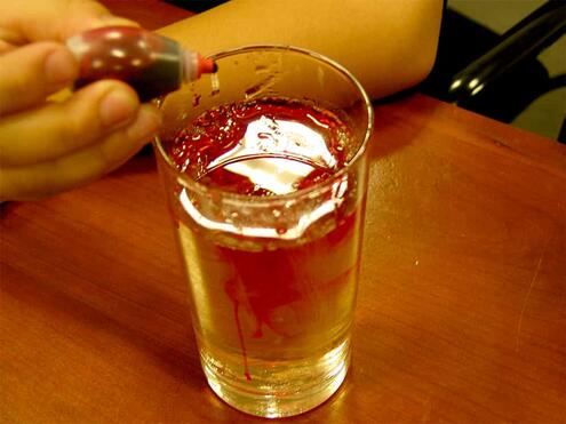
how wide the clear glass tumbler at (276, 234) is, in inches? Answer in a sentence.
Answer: Measured across, the clear glass tumbler at (276, 234) comes to 2.7 inches.
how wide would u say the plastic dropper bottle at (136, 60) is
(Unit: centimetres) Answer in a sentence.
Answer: The breadth of the plastic dropper bottle at (136, 60) is about 2.2 centimetres.
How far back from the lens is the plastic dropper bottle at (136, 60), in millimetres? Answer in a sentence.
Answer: Relative to the camera, the plastic dropper bottle at (136, 60) sits at a depth of 353 millimetres.
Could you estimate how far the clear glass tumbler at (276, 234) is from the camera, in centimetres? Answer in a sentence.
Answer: The camera is separated from the clear glass tumbler at (276, 234) by 38.8 centimetres.
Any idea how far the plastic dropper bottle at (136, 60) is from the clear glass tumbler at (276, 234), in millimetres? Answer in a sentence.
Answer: Between the plastic dropper bottle at (136, 60) and the clear glass tumbler at (276, 234), the distance is 80 millimetres.
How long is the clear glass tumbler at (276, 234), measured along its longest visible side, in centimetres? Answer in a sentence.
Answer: The span of the clear glass tumbler at (276, 234) along its longest direction is 14.0 centimetres.
